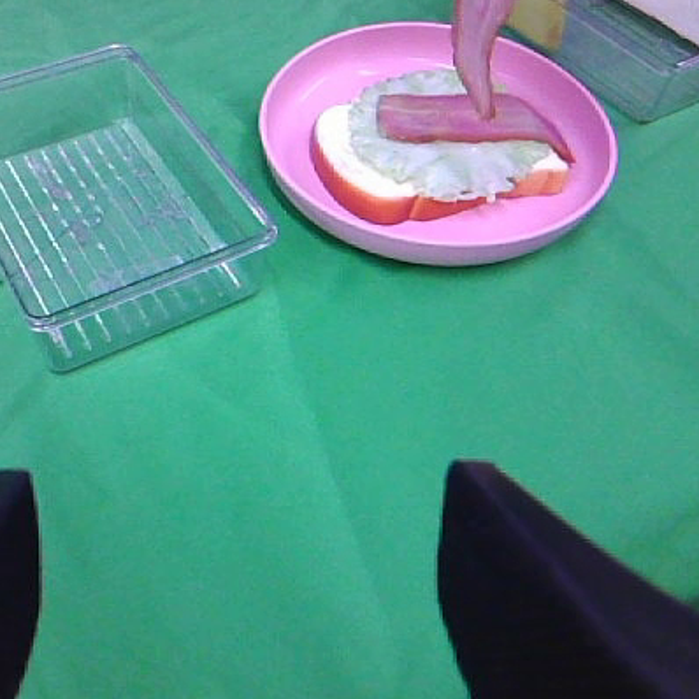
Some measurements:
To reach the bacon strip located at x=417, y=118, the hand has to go right.
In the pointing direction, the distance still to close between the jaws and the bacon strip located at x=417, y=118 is 42.7 cm.
